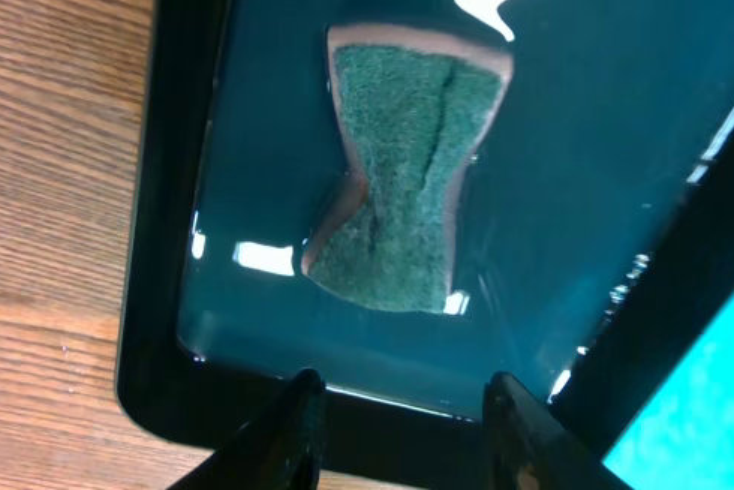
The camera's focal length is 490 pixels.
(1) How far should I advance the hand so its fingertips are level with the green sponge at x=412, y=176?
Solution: 7.4 cm
